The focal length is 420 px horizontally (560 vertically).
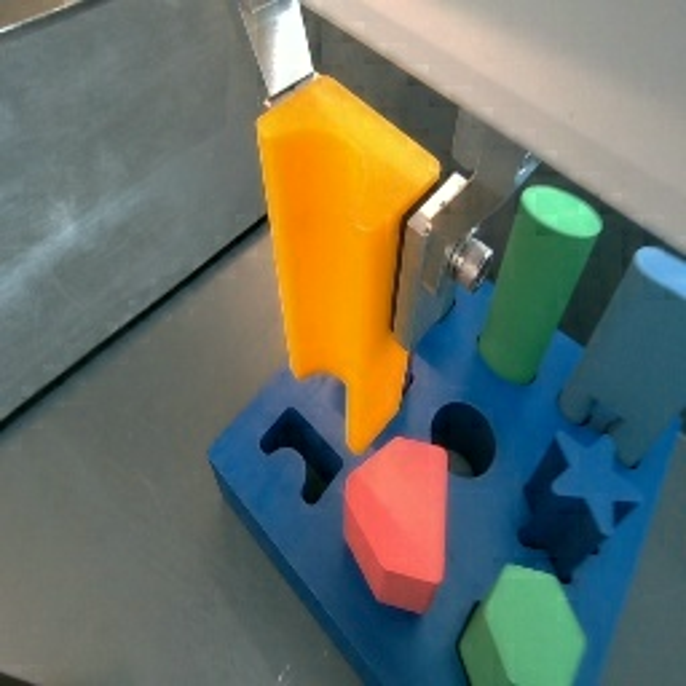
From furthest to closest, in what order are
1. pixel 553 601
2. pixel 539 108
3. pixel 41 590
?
1. pixel 41 590
2. pixel 553 601
3. pixel 539 108

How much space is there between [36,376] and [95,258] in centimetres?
8.9

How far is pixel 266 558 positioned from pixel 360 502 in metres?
0.119

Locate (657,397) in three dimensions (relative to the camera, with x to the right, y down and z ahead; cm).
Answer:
(18.1, 2.3, 23.3)

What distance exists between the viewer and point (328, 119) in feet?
0.389

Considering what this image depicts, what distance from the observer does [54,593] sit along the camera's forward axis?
0.918ft

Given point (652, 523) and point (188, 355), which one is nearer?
point (652, 523)

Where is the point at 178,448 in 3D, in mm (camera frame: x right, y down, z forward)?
(-124, 63, 331)

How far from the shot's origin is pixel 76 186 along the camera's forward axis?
1.217ft

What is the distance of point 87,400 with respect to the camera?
13.89 inches

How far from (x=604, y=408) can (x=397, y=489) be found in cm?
15.5

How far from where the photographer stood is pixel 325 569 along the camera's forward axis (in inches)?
9.33

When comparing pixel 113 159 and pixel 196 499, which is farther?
pixel 113 159

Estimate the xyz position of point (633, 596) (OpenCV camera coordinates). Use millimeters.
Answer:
(199, 127, 276)

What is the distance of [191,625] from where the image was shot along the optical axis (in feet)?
0.886

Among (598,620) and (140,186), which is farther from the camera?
(140,186)

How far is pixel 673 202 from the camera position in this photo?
60 mm

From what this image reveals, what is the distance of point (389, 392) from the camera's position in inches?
6.66

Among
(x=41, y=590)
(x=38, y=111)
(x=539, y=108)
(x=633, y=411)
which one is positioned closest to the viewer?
(x=539, y=108)

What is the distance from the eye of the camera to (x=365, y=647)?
0.218 m

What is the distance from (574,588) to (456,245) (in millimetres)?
202

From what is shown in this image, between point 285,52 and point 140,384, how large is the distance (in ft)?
0.976

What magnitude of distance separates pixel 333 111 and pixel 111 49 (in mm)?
381
